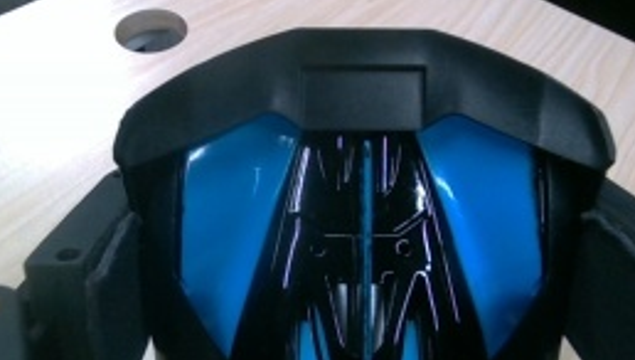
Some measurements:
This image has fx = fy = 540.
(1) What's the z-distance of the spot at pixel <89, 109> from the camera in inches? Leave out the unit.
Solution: 12.3
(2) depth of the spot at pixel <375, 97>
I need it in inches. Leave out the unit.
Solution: 2.8
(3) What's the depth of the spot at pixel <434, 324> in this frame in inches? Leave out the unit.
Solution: 3.0
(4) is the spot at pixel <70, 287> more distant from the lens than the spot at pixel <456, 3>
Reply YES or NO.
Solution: NO
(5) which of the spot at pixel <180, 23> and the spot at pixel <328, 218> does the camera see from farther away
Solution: spot at pixel <180, 23>
